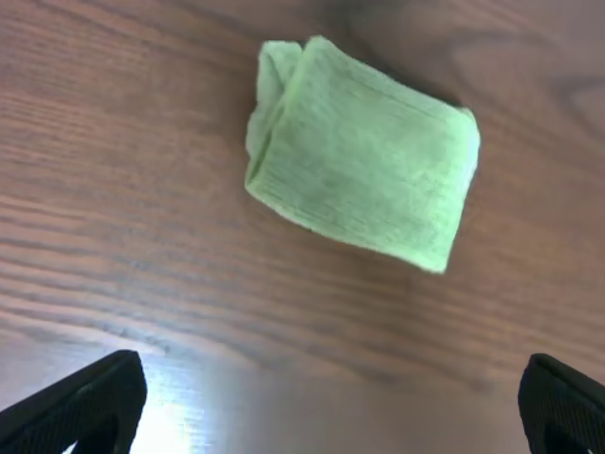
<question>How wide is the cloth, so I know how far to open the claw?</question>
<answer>Around 15.0 cm, I'd say.</answer>
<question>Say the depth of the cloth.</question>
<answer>Roughly 25.4 cm from the viewpoint.</answer>
